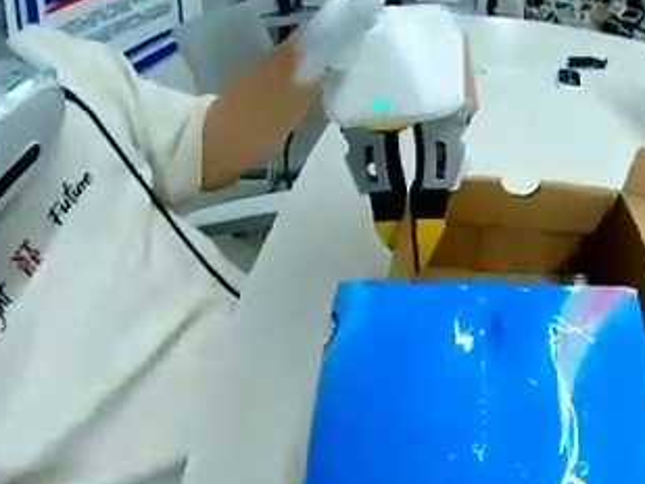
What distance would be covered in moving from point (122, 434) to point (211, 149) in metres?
0.27

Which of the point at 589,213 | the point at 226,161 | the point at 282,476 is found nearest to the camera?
the point at 282,476

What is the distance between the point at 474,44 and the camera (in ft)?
3.38

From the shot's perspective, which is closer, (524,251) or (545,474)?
(545,474)

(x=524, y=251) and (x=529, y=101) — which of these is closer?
(x=524, y=251)

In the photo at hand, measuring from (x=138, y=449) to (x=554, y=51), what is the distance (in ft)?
3.98

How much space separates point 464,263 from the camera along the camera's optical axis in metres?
0.35

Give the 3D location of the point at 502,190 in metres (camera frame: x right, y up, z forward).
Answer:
(0.123, 0.040, 0.293)

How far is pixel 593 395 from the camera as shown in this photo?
7.8cm

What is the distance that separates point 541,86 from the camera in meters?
0.74

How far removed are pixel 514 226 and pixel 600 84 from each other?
2.297 ft

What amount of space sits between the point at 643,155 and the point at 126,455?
16.92 inches

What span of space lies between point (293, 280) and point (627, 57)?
1.23m

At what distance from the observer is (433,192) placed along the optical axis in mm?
285

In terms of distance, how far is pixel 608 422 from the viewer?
73 mm

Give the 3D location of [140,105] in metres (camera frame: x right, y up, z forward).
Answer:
(-0.187, 0.141, 0.399)

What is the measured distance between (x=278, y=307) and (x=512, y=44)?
1.04 meters

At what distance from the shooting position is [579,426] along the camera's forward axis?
7.4cm

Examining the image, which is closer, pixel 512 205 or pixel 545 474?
pixel 545 474

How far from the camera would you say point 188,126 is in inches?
16.82

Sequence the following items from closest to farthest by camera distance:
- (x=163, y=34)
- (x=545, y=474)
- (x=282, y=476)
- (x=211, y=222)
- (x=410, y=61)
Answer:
(x=545, y=474) → (x=410, y=61) → (x=282, y=476) → (x=211, y=222) → (x=163, y=34)

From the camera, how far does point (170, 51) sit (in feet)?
5.75

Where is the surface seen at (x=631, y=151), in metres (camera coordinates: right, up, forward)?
(0.419, 0.157, 0.512)
